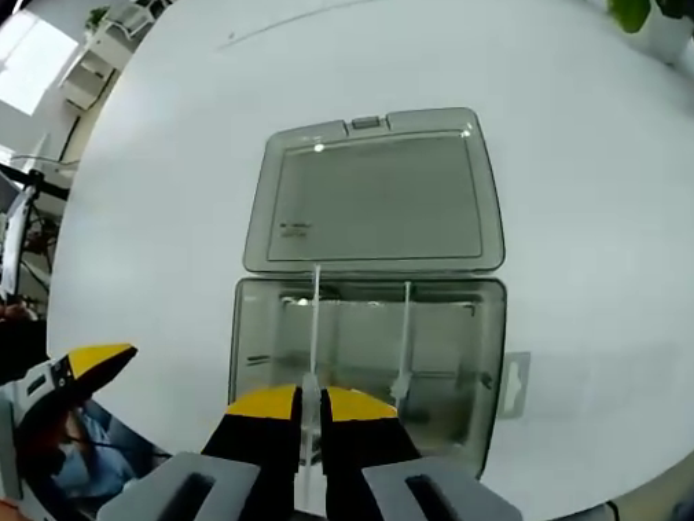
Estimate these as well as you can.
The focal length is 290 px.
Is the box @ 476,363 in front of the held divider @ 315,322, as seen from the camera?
Yes
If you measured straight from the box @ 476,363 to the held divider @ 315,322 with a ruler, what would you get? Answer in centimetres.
roughly 11.3 centimetres
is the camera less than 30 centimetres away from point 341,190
Yes
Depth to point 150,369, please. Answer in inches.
Somewhere near 9.7 inches.
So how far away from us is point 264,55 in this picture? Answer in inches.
It's 11.7 inches away.
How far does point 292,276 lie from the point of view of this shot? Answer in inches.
Depth: 7.0 inches.
